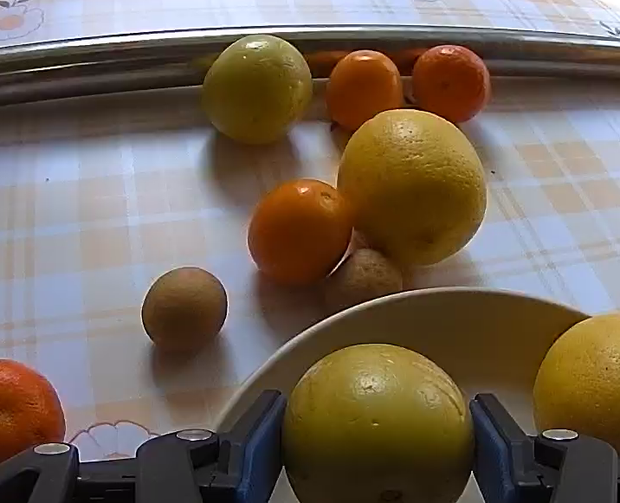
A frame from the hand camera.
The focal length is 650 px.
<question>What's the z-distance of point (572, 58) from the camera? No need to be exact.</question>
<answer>It's about 36cm away.</answer>
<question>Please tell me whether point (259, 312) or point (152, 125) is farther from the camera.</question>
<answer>It's point (152, 125).</answer>
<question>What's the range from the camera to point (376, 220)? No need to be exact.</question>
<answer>Approximately 23cm.</answer>
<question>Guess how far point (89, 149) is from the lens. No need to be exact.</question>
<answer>Somewhere near 28cm.</answer>
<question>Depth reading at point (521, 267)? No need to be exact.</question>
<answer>About 27cm from the camera.</answer>
